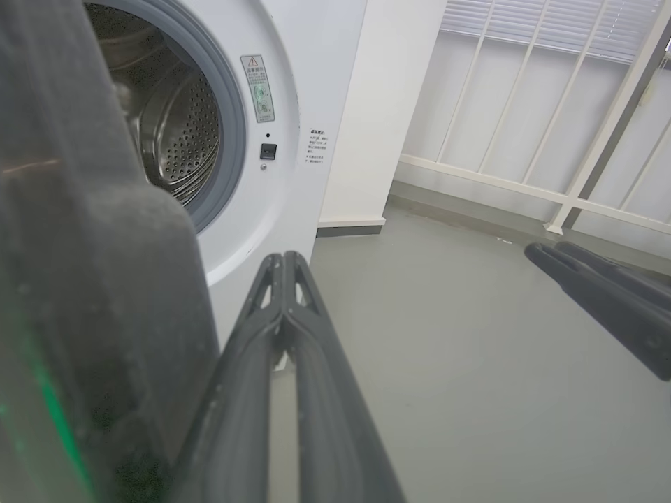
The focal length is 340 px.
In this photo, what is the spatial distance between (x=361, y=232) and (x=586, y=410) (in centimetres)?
86.8

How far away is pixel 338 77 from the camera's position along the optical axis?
44.7 centimetres

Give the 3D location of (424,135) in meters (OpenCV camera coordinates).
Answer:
(0.465, -0.618, 1.878)

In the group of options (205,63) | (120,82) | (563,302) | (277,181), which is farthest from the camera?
(563,302)

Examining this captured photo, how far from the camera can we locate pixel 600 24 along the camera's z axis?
146.0 cm

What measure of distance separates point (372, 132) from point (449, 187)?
90.1cm

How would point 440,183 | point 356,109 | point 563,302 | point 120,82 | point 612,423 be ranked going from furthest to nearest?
point 440,183 → point 563,302 → point 356,109 → point 612,423 → point 120,82

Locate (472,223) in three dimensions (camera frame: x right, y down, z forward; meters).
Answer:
(0.678, -0.144, 1.826)

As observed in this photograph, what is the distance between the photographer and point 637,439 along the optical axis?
0.828 m

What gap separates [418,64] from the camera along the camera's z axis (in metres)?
1.151

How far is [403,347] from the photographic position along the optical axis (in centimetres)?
91.8

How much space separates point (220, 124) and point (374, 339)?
0.674 m

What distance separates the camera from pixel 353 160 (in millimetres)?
1234

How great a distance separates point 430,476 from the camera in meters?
0.641

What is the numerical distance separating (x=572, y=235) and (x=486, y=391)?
1288mm

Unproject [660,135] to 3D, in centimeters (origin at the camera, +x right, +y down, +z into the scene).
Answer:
(140.1, -50.2, 158.6)

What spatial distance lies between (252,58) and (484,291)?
1.116 m

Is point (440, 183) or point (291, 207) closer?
point (291, 207)

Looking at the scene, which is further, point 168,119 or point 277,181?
point 168,119

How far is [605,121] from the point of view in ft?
5.242

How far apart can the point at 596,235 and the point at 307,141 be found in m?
1.931

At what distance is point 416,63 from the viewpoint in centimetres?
114.6
